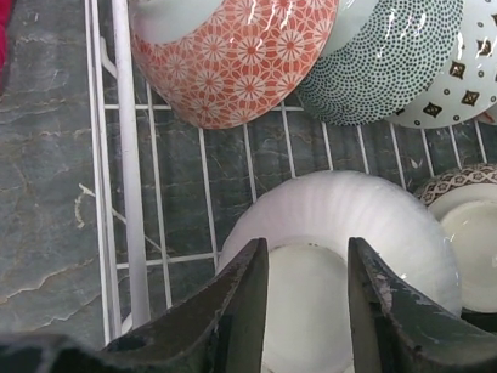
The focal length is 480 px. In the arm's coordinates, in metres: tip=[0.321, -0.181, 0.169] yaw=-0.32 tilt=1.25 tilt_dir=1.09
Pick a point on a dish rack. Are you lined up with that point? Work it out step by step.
Dish rack: at (156, 261)
Where the gripper would land if it went straight down: (199, 298)
Gap right in the picture ≈ -0.027 m
Gap up in the picture ≈ 0.019 m
Picture right, in the arm's axes = (cos(yaw), sin(yaw)) = (cos(-0.32), sin(-0.32)) = (0.949, -0.315)
Picture up, in the arm's axes = (-sin(yaw), cos(yaw)) = (0.315, 0.949)
Move = gap right * picture right + gap up * picture up = -0.027 * (0.949, -0.315) + 0.019 * (0.315, 0.949) = (-0.020, 0.027) m
Goal = tip + move = (0.321, -0.181) + (-0.020, 0.027) = (0.301, -0.154) m
Distance to move = sqrt((-0.020)^2 + 0.027^2) = 0.034 m
Lined up (within 0.02 m)? 0.034 >= 0.02, so no
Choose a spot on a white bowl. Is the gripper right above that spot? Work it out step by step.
White bowl: at (310, 215)
Where the gripper would land if it went straight down: (199, 298)
Gap right in the picture ≈ 0.019 m
Gap up in the picture ≈ 0.022 m
Picture right, in the arm's axes = (cos(yaw), sin(yaw)) = (cos(-0.32), sin(-0.32)) = (0.949, -0.315)
Picture up, in the arm's axes = (-sin(yaw), cos(yaw)) = (0.315, 0.949)
Move = gap right * picture right + gap up * picture up = 0.019 * (0.949, -0.315) + 0.022 * (0.315, 0.949) = (0.025, 0.015) m
Goal = tip + move = (0.321, -0.181) + (0.025, 0.015) = (0.346, -0.166) m
Distance to move = sqrt(0.025^2 + 0.015^2) = 0.029 m
Lined up (within 0.02 m)? 0.029 >= 0.02, so no
